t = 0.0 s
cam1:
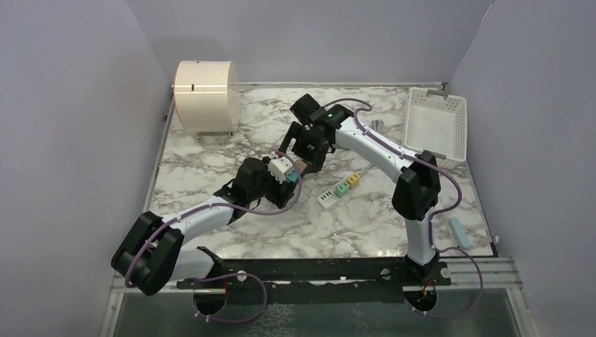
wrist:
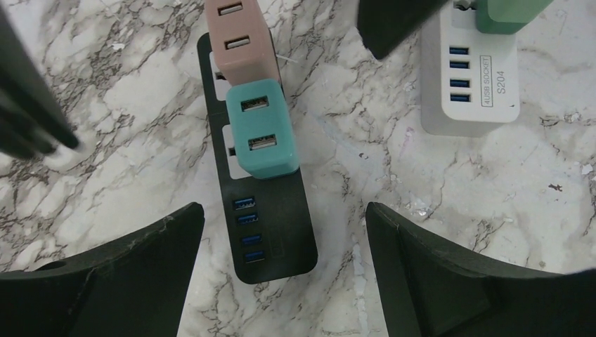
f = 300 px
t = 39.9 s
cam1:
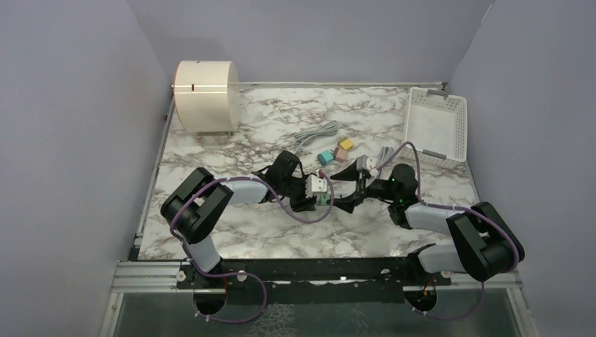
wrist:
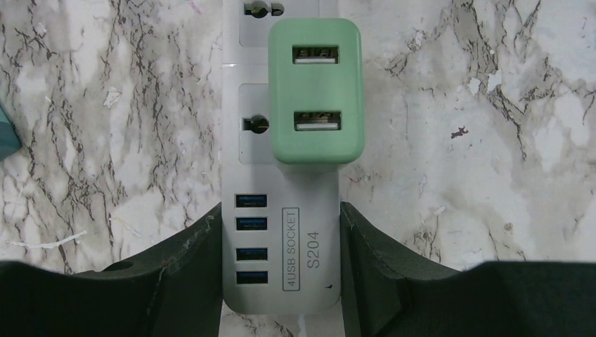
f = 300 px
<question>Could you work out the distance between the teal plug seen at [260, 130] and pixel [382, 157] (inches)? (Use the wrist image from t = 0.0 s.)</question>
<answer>Approximately 4.2 inches.</answer>
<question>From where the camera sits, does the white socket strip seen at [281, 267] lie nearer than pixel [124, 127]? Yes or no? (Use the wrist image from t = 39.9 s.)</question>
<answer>yes</answer>
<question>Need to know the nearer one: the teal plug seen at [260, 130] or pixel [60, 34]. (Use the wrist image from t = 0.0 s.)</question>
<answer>The closer one is the teal plug seen at [260, 130].</answer>
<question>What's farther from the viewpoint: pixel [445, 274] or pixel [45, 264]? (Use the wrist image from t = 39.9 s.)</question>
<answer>Pixel [45, 264] is farther.</answer>
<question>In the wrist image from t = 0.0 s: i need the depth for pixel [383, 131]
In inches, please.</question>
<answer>About 8.4 inches from the camera.</answer>
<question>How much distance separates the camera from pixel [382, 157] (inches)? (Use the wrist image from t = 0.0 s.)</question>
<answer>8.3 inches.</answer>
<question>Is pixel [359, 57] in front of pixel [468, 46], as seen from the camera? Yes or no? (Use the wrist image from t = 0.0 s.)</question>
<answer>no</answer>
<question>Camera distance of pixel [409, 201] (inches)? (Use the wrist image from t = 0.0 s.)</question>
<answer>Close to 8.1 inches.</answer>
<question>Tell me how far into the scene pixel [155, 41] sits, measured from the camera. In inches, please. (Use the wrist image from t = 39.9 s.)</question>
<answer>Somewhere near 6.4 inches.</answer>
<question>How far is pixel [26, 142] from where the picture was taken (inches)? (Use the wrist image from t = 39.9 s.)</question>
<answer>Somewhere near 6.4 inches.</answer>
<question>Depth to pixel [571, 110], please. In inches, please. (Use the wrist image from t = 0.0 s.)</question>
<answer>Roughly 8.5 inches.</answer>
